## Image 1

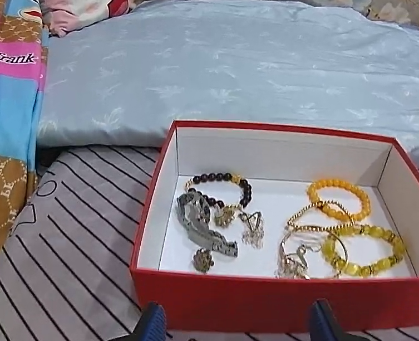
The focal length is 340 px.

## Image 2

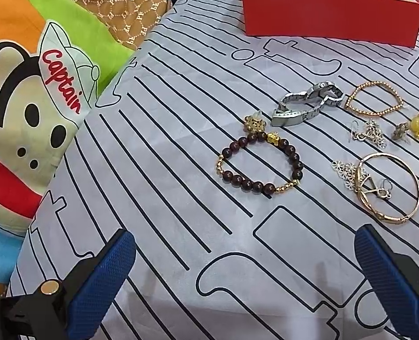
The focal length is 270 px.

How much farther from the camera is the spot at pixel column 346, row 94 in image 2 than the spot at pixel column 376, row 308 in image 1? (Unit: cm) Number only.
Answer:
3.6
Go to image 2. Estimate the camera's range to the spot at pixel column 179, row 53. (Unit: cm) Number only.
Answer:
30.8
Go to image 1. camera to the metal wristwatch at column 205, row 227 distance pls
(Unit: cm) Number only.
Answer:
29.1
